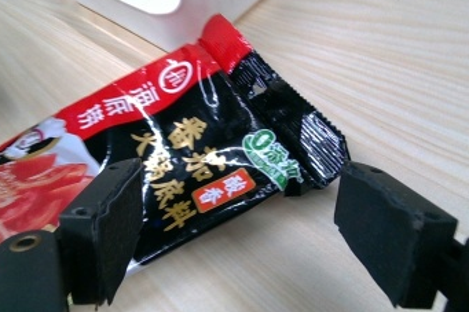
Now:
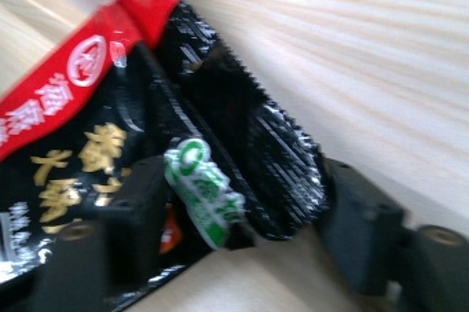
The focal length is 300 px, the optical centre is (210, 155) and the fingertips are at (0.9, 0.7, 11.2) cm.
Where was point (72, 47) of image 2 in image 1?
[161, 67]
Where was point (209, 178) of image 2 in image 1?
[277, 150]
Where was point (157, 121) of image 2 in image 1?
[234, 119]
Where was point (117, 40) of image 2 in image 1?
[201, 67]
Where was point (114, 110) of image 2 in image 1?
[198, 110]
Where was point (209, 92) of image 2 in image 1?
[273, 104]
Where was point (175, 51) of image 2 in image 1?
[246, 79]
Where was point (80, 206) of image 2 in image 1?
[174, 171]
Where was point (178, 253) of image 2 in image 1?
[252, 194]
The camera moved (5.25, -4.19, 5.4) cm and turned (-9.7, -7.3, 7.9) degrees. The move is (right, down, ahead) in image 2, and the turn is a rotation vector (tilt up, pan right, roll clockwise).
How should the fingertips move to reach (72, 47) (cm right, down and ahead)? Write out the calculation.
Match in image 1: (161, 67)
Lens distortion: small
With the camera's turn undone = (161, 67) rotated by (9.7, 7.3, -7.9) degrees = (182, 16)
Disparity in x = 182 - 72 = 110 px
Pixels from centre = 182 - 210 = -28 px
Depth = (focal length * move right - pixels from centre * move ahead) / disparity = (300 * 5.25 - (-28) * 5.4) / 110 = (1575 - (-151.2)) / 110 = 1726.2 / 110 = 15.7 cm
Right of the camera = (x - centre x) * depth / focal length = (72 - 210) * 15.7 / 300 = -7.2 cm
Down from the camera = (y - centre y) * depth / focal length = (47 - 155) * 15.7 / 300 = -5.7 cm
Offset = (right, down, depth) - fingertips = (-7.2, -5.7, 15.7) - (0.9, 0.7, 11.2) = (-8.1, -6.4, 4.5) cm
Between the fingers? no
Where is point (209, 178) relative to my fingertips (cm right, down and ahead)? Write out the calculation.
Match in image 1: (277, 150)
Lens distortion: small
With the camera's turn undone = (277, 150) rotated by (9.7, 7.3, -7.9) degrees = (315, 85)
Disparity in x = 315 - 209 = 106 px
Pixels from centre = 315 - 210 = 105 px
Depth = (focal length * move right - pixels from centre * move ahead) / disparity = (300 * 5.25 - 105 * 5.4) / 106 = (1575 - 567) / 106 = 1008 / 106 = 9.5 cm
Right of the camera = (x - centre x) * depth / focal length = (209 - 210) * 9.5 / 300 = 0.0 cm
Down from the camera = (y - centre y) * depth / focal length = (178 - 155) * 9.5 / 300 = 0.7 cm
Offset = (right, down, depth) - fingertips = (0.0, 0.7, 9.5) - (0.9, 0.7, 11.2) = (-0.9, 0.0, -1.7) cm
Between the fingers? yes
